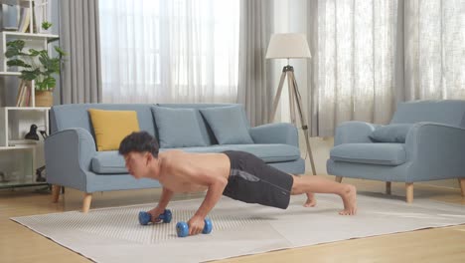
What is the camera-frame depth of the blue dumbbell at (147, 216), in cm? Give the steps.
Edges: (138, 218), (172, 216)
True span across the view: about 19.1 cm
Span in the image = sqrt((172 - 138)^2 + (218 - 216)^2) = 34 px
Focal length: about 620 px
Depth = focal length * true span / span in the image = 620 * 19.1 / 34 = 348.3 cm
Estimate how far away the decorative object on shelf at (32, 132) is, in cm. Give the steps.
Edges: (33, 123), (33, 140)
True span across the view: about 14.0 cm
Span in the image = 140 - 123 = 17 px
Depth = focal length * true span / span in the image = 620 * 14.0 / 17 = 510.6 cm
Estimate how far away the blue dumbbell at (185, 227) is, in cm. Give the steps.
Edges: (176, 230), (212, 225)
True span across the view: about 18.3 cm
Span in the image = sqrt((212 - 176)^2 + (230 - 225)^2) = 36 px
Depth = focal length * true span / span in the image = 620 * 18.3 / 36 = 315.2 cm
